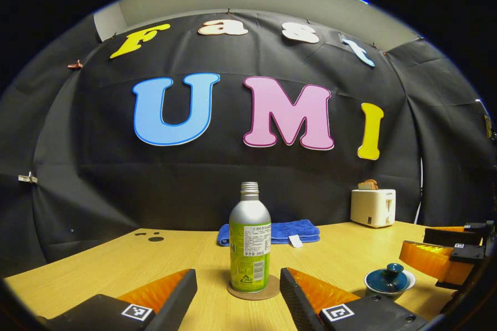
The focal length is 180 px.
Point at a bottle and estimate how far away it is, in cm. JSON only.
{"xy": [250, 220], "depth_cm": 24.3}
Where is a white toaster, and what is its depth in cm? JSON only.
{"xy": [373, 202], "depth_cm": 56.1}
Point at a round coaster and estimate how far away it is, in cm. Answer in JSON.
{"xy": [270, 292], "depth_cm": 25.1}
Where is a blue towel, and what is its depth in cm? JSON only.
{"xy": [302, 229], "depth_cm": 58.7}
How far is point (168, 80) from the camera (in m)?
0.508
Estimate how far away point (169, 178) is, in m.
0.598
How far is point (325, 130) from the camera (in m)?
0.597
